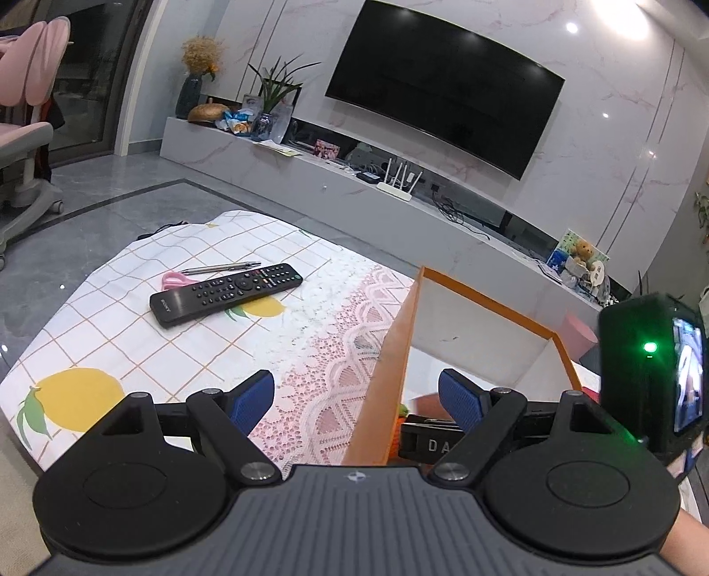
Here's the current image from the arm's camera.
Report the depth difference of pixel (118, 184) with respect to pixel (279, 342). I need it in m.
1.00 m
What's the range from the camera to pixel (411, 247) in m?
1.72 m
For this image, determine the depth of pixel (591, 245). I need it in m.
1.61 m
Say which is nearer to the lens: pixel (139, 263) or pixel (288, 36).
Pixel (139, 263)
